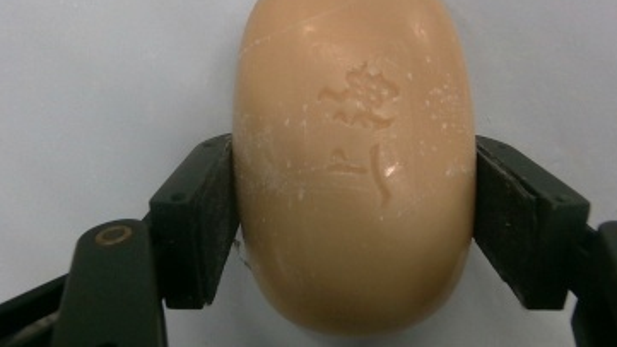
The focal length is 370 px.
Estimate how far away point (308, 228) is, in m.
0.071
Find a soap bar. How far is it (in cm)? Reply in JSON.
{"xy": [354, 130], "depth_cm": 6.9}
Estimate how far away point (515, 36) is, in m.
0.105
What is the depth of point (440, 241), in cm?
7.2
